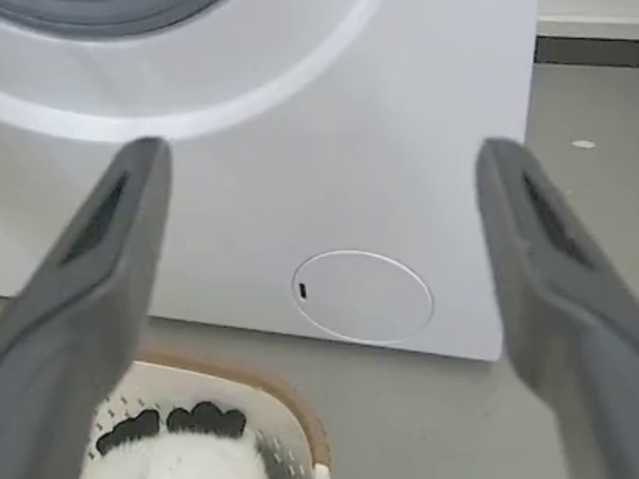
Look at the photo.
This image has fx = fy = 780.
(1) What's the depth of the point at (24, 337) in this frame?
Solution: It's 0.081 meters away.
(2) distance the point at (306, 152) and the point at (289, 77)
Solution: Around 0.056 meters.
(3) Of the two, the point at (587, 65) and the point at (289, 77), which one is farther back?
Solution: The point at (587, 65) is the more distant one.
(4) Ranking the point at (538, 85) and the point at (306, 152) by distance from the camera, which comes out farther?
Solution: The point at (538, 85) is the more distant one.
